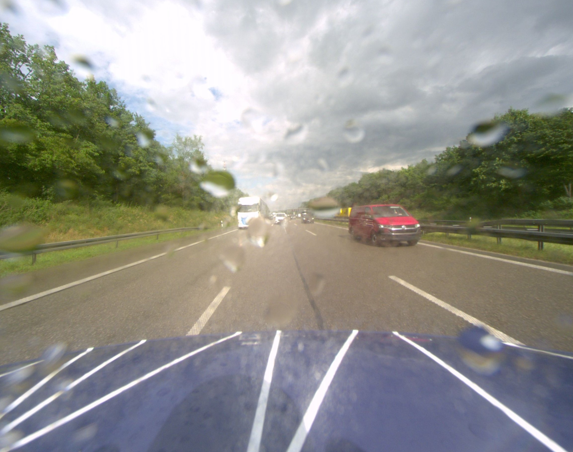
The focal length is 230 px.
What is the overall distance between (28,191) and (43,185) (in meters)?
0.84

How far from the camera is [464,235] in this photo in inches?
397

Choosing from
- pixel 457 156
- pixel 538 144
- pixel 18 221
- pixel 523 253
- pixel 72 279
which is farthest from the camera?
pixel 457 156

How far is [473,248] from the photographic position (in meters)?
9.12

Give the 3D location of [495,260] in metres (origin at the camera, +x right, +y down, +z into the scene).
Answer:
(7.22, 1.19, 8.13)

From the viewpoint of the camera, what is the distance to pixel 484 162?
33913 mm

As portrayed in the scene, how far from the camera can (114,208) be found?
720 inches

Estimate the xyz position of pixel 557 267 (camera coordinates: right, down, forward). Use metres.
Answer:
(7.26, 1.11, 6.36)

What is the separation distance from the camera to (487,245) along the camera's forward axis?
9.24 metres

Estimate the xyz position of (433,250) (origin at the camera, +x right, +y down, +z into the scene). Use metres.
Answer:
(6.09, 1.00, 9.70)

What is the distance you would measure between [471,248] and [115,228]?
20.6 metres

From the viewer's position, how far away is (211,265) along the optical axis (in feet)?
25.6

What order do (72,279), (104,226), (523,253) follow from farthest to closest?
(104,226) → (523,253) → (72,279)

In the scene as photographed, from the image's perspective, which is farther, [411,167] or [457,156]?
[411,167]

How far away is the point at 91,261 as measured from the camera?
30.3ft

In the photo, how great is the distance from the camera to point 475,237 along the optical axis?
31.2ft

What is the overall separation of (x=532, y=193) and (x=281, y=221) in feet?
128

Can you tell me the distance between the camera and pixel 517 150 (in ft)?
100.0

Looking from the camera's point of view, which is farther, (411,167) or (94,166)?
(411,167)

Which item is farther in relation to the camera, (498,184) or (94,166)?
(498,184)

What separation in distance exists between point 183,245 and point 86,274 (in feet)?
21.3

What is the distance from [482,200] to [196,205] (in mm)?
51754

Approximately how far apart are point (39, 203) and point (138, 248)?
273 inches
